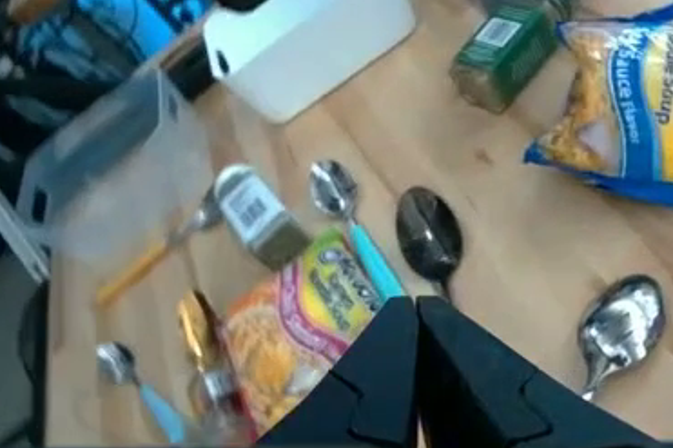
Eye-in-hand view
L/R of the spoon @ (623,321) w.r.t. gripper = right
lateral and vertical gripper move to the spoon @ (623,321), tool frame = right: 12.6 centimetres; down: 10.3 centimetres
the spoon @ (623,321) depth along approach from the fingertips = 18.3 centimetres
